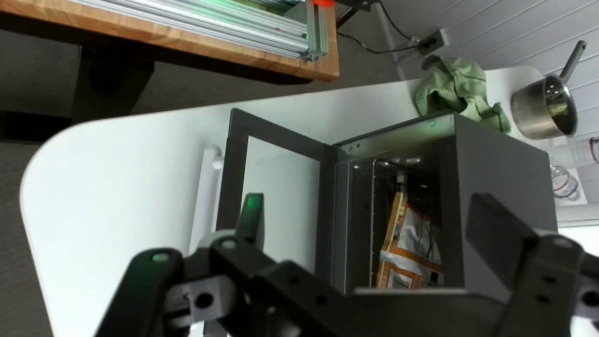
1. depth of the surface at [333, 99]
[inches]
23.1 inches
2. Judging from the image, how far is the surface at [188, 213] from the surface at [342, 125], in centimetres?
27.4 centimetres
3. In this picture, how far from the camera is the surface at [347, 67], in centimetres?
183.2 centimetres
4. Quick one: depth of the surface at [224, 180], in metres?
0.401 metres
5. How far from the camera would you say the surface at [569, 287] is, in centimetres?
9.1 centimetres
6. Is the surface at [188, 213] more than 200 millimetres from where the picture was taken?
yep
